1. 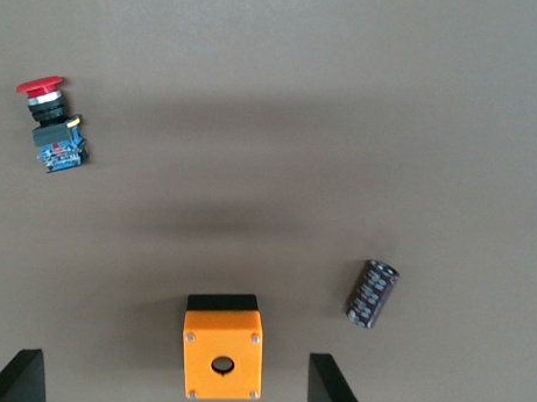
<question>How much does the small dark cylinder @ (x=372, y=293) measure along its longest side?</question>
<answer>6.7 centimetres</answer>
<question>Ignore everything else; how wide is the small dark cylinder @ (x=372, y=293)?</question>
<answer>3.3 centimetres</answer>
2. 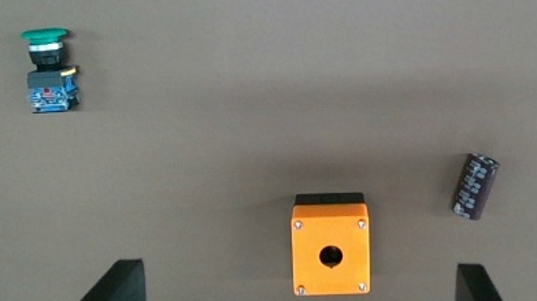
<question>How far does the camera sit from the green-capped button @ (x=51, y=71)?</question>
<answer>49.4 centimetres</answer>
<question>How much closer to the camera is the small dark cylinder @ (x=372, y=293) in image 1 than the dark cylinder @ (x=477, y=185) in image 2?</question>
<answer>9.1 centimetres</answer>
